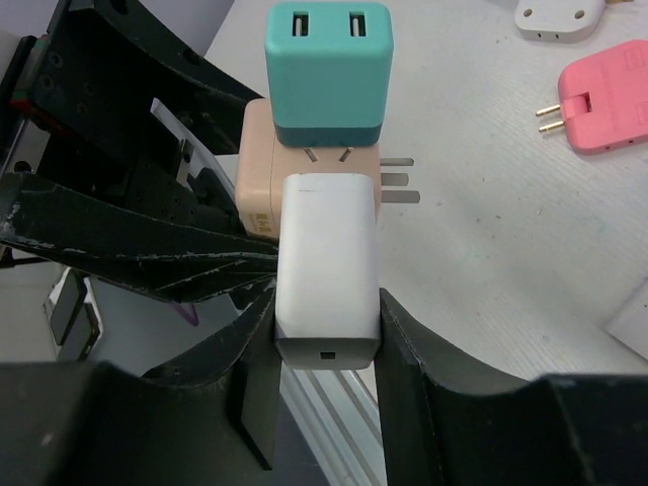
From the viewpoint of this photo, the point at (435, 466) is 7 cm away.
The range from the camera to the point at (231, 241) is 16 cm.
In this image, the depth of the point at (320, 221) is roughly 12 cm.
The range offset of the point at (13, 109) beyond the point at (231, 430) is 7 cm.
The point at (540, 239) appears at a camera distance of 29 cm.
